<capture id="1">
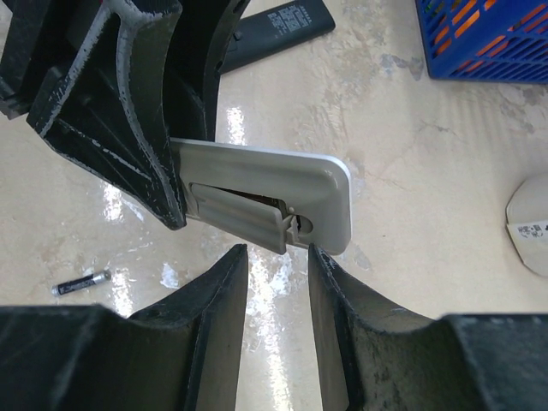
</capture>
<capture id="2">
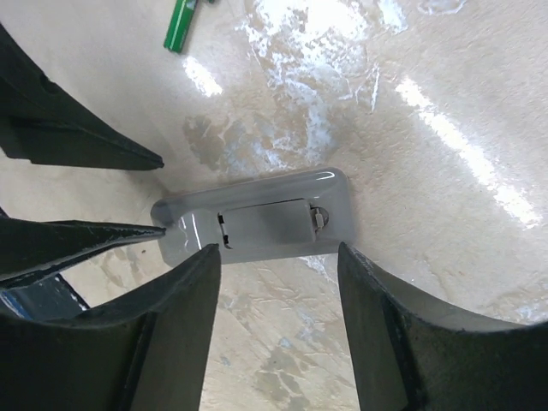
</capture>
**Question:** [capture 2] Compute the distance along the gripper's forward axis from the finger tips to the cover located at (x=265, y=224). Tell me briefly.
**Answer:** Around 3.8 cm forward.

